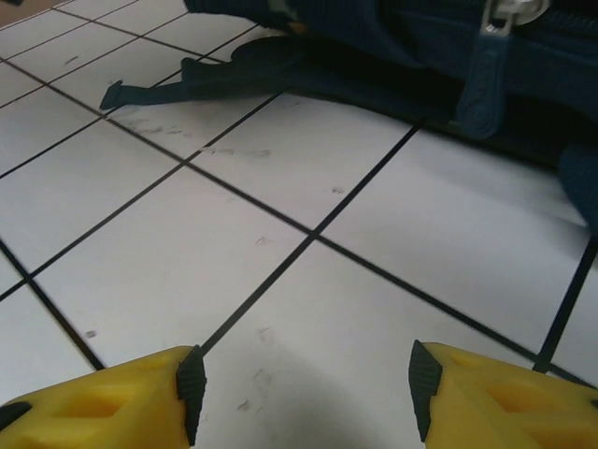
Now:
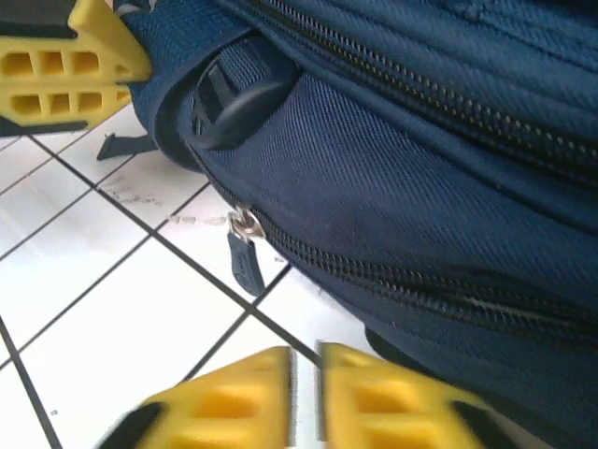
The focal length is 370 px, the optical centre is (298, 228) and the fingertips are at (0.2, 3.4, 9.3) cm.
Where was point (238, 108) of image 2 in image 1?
out of view
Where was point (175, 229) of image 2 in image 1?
[211, 159]
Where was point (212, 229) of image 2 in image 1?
[256, 161]
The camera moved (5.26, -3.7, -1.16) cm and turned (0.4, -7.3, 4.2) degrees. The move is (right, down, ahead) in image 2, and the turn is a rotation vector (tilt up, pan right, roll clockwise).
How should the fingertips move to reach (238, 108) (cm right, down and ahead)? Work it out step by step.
Match in image 1: out of view, so can't triangulate
Depth: about 10.7 cm
Right of the camera = (x - centre x) * depth / focal length = (238 - 298) * 10.7 / 370 = -1.7 cm
Down from the camera = (y - centre y) * depth / focal length = (108 - 228) * 10.7 / 370 = -3.5 cm
From the fingertips = (right, down, depth) - fingertips = (-1.7, -3.5, 10.7) - (0.2, 3.4, 9.3) = (-1.9, -6.9, 1.4) cm
Between the fingers? no
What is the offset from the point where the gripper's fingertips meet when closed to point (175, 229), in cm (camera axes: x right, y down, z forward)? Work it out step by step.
Match in image 1: (211, 159)
Lens distortion: small
With the camera's turn undone = (211, 159) rotated by (-0.4, 7.3, -4.2) degrees = (255, 168)
Shift in x = 255 - 175 = 80 px
Pixels from centre = 255 - 298 = -43 px
Depth = (focal length * move right - pixels from centre * move ahead) / shift = (370 * 5.26 - (-43) * (-1.16)) / 80 = (1946.2 - 49.88) / 80 = 1896.32 / 80 = 23.7 cm
Right of the camera = (x - centre x) * depth / focal length = (175 - 298) * 23.7 / 370 = -7.9 cm
Down from the camera = (y - centre y) * depth / focal length = (229 - 228) * 23.7 / 370 = 0.1 cm
From the fingertips = (right, down, depth) - fingertips = (-7.9, 0.1, 23.7) - (0.2, 3.4, 9.3) = (-8.1, -3.3, 14.4) cm
Between the fingers? no
